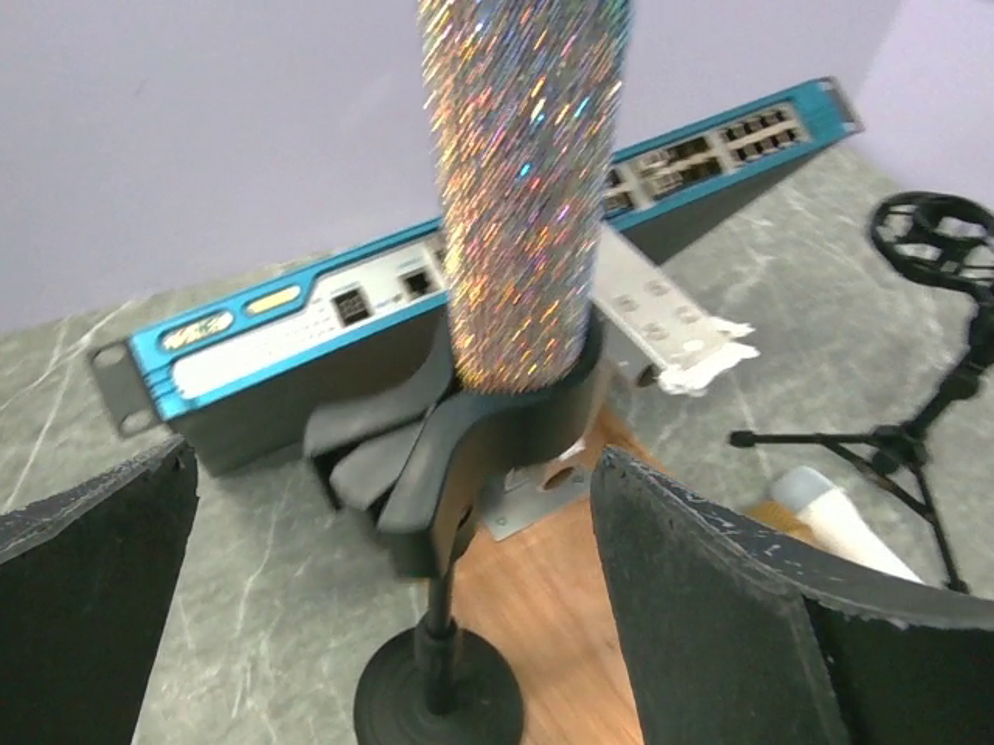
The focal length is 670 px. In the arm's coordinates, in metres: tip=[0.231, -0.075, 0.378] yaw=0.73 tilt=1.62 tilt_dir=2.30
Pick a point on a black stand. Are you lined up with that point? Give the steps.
Black stand: at (406, 449)
Spot straight below the gripper: (400, 529)
Offset right in the picture ≈ 0.001 m
Offset up in the picture ≈ 0.027 m
Picture right, in the arm's axes = (cos(yaw), sin(yaw)) = (cos(0.73), sin(0.73)) = (0.745, 0.667)
Picture up, in the arm's axes = (-sin(yaw), cos(yaw)) = (-0.667, 0.745)
Move = offset right × picture right + offset up × picture up = 0.001 × (0.745, 0.667) + 0.027 × (-0.667, 0.745) = (-0.017, 0.021) m
New position = tip + move = (0.231, -0.075) + (-0.017, 0.021) = (0.214, -0.054) m
Distance to move = √((-0.017)² + 0.021²) = 0.027 m
Lined up (within 0.02 m)? 0.027 ≥ 0.02, so no
